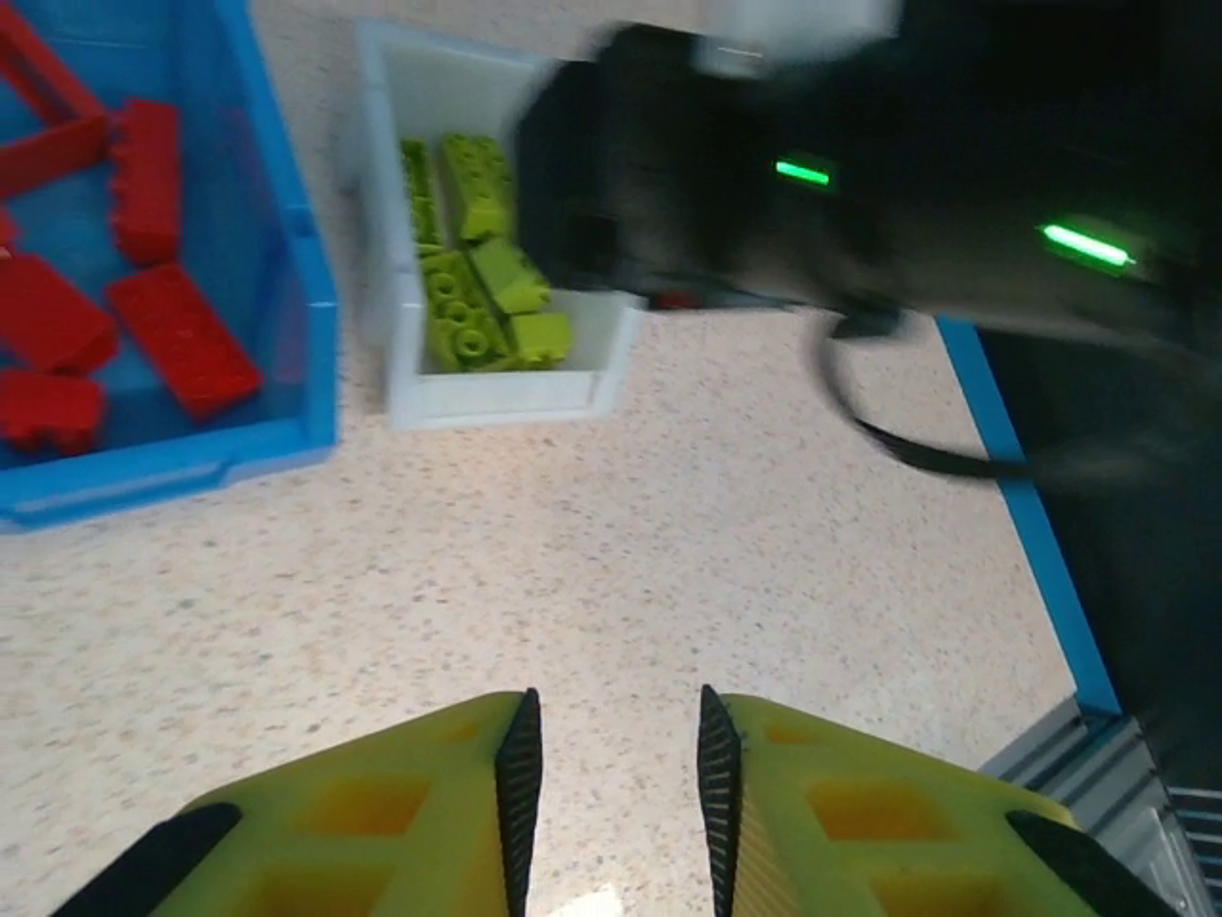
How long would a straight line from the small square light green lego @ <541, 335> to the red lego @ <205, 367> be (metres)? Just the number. 0.156
